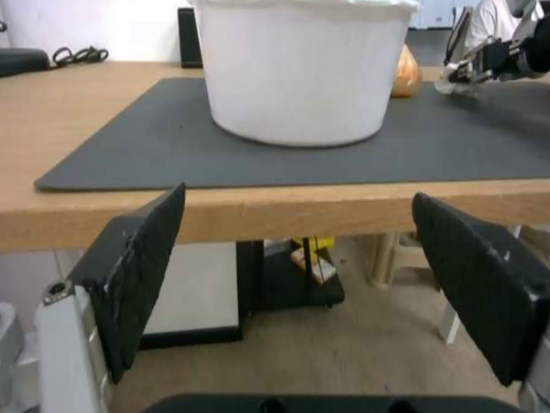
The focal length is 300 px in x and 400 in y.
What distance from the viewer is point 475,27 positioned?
183.3cm

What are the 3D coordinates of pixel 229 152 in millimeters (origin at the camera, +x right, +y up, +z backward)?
(-42, 37, -272)

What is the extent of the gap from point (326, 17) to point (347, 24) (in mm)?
18

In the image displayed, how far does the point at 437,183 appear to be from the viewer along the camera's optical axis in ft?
0.781

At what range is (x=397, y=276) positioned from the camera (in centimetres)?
145.7

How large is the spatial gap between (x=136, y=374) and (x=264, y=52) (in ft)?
3.552

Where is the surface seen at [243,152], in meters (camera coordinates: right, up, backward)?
(-0.029, 0.038, -0.274)

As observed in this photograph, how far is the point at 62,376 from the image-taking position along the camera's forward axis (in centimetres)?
6.0

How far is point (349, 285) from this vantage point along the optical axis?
1.399 m

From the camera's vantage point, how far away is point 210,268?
104.5 centimetres

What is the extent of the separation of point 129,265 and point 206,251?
0.963m

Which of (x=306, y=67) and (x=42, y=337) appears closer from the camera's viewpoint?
(x=42, y=337)

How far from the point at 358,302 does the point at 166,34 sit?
1.077 metres

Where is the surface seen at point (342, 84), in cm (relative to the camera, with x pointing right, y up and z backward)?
(5.7, 7.7, -25.0)

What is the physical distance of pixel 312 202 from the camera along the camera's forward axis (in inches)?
8.59

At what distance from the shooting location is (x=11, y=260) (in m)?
0.879

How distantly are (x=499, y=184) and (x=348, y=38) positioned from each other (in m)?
0.154

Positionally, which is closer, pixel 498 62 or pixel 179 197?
pixel 179 197

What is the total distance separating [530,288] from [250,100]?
22.0 cm

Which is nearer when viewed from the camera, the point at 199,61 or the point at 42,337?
the point at 42,337

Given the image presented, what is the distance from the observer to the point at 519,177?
250 mm

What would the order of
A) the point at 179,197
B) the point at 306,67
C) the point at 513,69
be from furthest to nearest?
the point at 513,69
the point at 306,67
the point at 179,197

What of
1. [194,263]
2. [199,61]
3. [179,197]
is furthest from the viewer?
[194,263]
